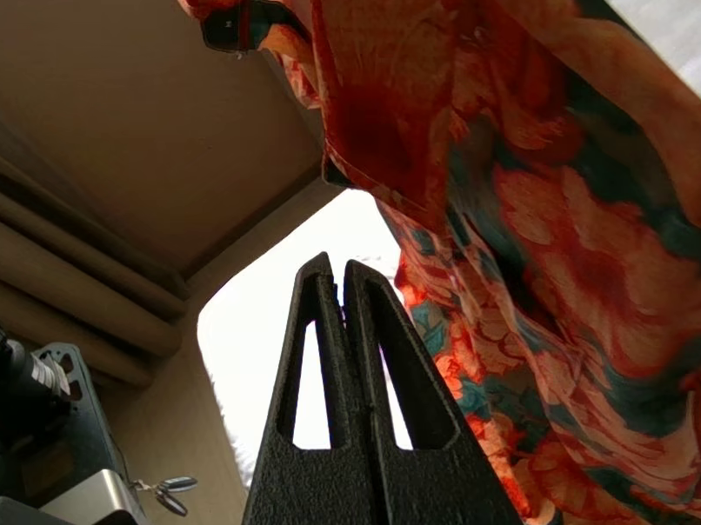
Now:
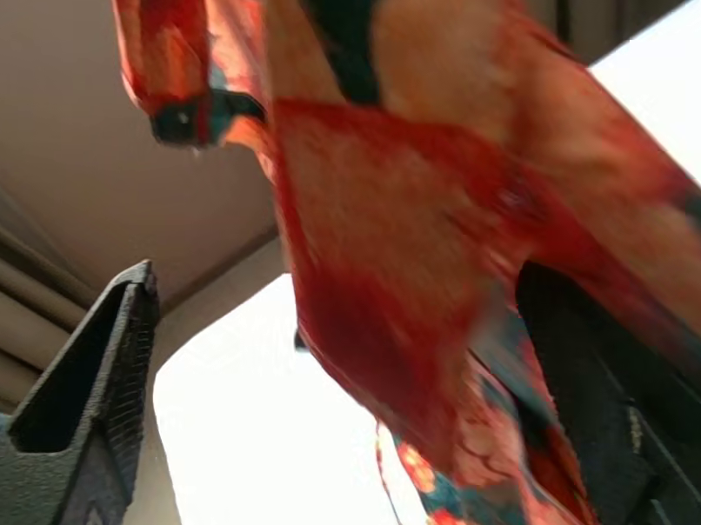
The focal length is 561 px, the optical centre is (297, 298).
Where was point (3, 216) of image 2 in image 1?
[43, 176]
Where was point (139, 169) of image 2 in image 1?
[167, 127]
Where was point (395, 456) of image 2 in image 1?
hidden
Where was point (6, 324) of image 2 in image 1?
[51, 279]
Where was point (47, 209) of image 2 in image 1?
[82, 169]
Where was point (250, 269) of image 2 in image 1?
[277, 222]
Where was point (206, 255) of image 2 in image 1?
[234, 209]
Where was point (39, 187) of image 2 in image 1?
[74, 147]
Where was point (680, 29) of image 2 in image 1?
out of view
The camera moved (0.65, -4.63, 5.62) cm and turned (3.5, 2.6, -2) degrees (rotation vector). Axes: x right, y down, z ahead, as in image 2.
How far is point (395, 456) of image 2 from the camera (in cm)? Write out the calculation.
Same point in image 1: hidden, so can't triangulate
Depth ~ 70.2 cm
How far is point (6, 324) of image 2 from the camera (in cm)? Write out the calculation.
Same point in image 1: (51, 279)
Lens distortion: small
Corrected for the turn = (51, 279) rotated by (-3.5, -2.6, 2) degrees = (20, 304)
Disparity in y = 304 - 324 = -20 px
Pixels from centre = 304 - 298 = 6 px
Depth = (focal length * move down - pixels from centre * move ahead) / disparity = (561 * (-4.63) - 6 * 5.62) / (-20) = (-2597.43 - 33.72) / (-20) = -2631.15 / (-20) = 131.6 cm
